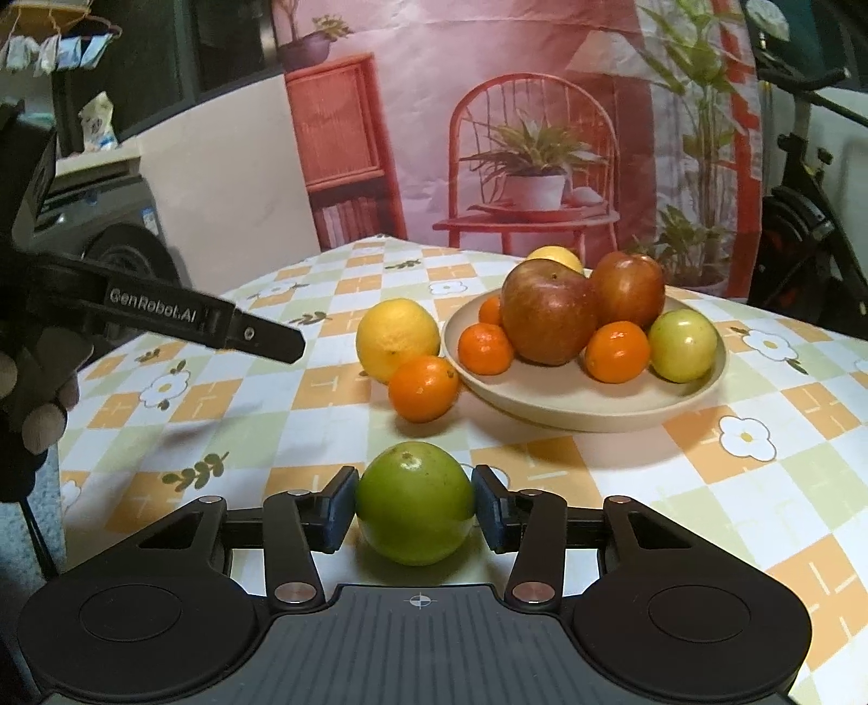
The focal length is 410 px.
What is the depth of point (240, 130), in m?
1.01
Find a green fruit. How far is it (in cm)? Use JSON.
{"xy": [414, 495], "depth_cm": 12.2}
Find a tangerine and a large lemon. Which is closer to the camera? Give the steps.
Tangerine: pixel (619, 348), depth ≈ 21.6 cm
Large lemon: pixel (396, 331), depth ≈ 24.1 cm
Compare the depths: 21.6 < 24.1
Closer to the camera: tangerine
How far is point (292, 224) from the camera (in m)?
1.18
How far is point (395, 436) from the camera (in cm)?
22.9
